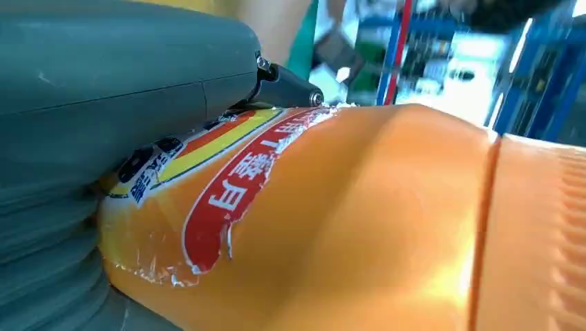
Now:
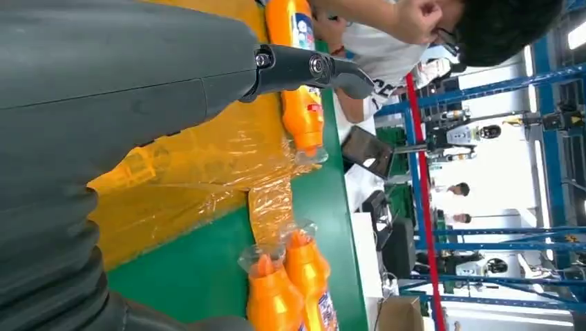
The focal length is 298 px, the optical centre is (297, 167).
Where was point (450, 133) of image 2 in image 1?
[429, 64]
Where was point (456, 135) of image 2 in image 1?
[434, 67]
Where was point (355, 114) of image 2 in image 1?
[336, 11]
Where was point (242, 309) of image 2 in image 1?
hidden
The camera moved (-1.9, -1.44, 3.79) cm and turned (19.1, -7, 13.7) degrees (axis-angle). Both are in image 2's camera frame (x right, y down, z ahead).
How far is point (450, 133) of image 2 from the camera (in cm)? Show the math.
Match in image 1: (429, 64)
Lens distortion: small
Without the rotation = (429, 64) rotated by (-19.1, 7, -13.7) degrees = (447, 132)
Shift in x = 447 − 450 = -3 px, too small to triangulate
Depth by eye ≈ 304.8 cm
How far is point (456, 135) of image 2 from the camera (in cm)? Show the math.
Match in image 1: (434, 67)
Lens distortion: small
Without the rotation = (434, 67) rotated by (-19.1, 7, -13.7) degrees = (453, 133)
Shift in x = 453 − 456 = -3 px, too small to triangulate
Depth by eye ≈ 302.5 cm
